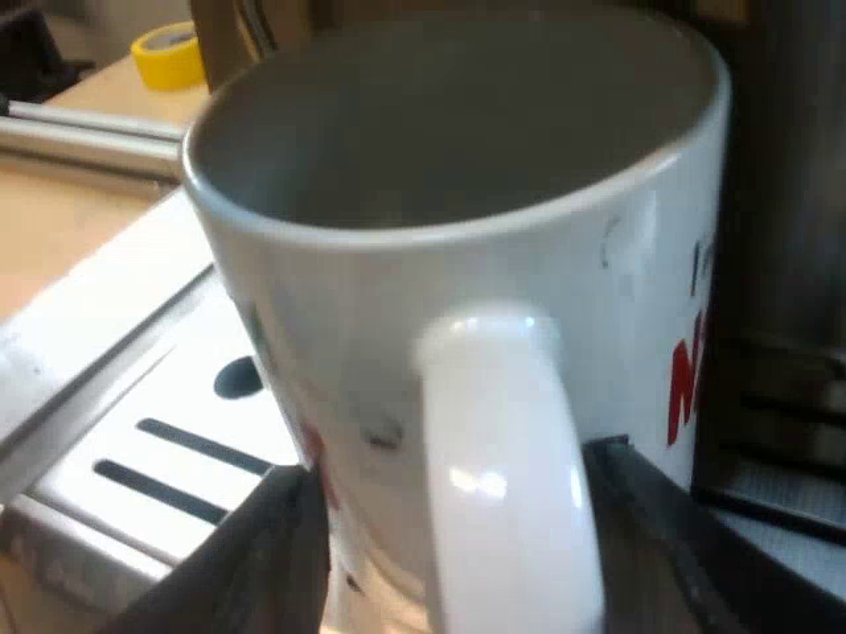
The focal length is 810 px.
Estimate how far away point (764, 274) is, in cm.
20.3
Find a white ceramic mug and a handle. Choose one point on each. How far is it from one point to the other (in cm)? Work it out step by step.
White ceramic mug: at (526, 283), depth ~ 10.2 cm
Handle: at (509, 501), depth ~ 8.6 cm
Offset in the image plane ~ 2.4 cm
Depth offset = 10.2 - 8.6 = 1.6 cm
Total distance = sqrt(offset in the image plane**2 + depth offset**2) = sqrt(2.4**2 + 1.6**2) = 2.9 cm
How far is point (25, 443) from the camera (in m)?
0.23
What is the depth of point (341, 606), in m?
0.17
